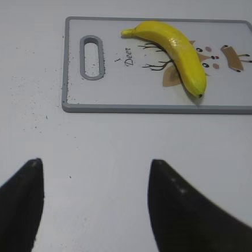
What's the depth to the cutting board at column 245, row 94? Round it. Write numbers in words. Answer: Forty-four centimetres
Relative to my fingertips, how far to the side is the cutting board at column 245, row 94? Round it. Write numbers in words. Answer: Right twenty-three centimetres
